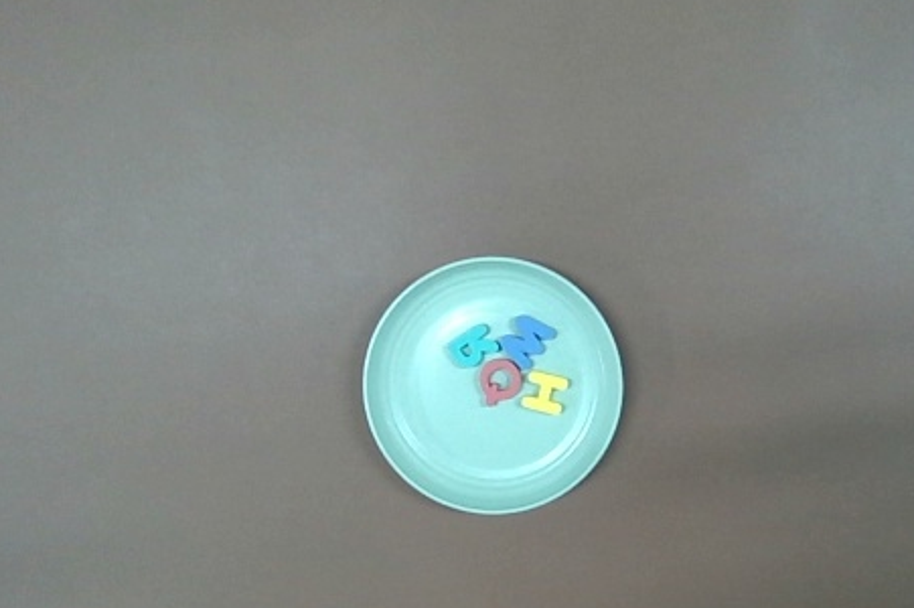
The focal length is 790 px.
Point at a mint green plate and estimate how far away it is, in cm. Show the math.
Pixel: (483, 459)
Edges: (363, 386), (621, 386)
Size in the image = 621 - 363 = 258 px
Real size ~ 19.8 cm
Distance from the camera = focal length * real size / size in the image = 790 * 19.8 / 258 = 60.6 cm
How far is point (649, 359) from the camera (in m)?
0.628
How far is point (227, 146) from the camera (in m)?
0.594
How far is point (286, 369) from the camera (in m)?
0.623
